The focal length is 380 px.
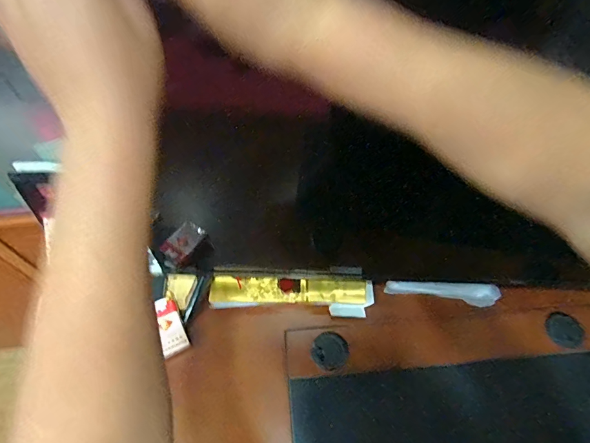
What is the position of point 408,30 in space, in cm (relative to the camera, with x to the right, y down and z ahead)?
(6.9, -11.6, 22.8)

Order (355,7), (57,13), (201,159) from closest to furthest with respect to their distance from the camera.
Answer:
1. (57,13)
2. (355,7)
3. (201,159)

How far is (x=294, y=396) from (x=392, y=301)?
0.245 metres

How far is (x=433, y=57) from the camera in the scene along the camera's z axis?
8.90 inches

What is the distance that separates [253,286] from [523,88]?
55.1 centimetres

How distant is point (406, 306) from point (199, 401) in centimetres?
40.0

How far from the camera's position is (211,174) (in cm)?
78.8

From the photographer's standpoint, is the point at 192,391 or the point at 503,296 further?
the point at 503,296

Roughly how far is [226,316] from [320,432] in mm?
248

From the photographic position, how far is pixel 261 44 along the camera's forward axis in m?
0.228

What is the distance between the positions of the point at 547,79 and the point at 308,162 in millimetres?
588

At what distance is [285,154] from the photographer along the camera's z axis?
2.594 feet

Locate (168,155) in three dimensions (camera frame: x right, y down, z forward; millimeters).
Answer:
(-255, -133, 755)

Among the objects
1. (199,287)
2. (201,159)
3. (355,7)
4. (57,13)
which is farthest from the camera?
(201,159)

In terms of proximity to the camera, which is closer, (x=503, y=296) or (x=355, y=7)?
(x=355, y=7)

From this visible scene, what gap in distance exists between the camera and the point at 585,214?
0.224 m

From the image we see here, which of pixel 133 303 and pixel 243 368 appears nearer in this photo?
pixel 133 303

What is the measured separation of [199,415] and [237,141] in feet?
1.668

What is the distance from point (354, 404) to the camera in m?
0.634

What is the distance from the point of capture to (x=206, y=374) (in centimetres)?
63.1

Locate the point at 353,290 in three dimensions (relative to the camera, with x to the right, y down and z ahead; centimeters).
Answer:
(10.6, 12.5, 68.0)

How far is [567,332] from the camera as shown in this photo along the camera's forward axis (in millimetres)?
662

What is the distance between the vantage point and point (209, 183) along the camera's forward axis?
789mm
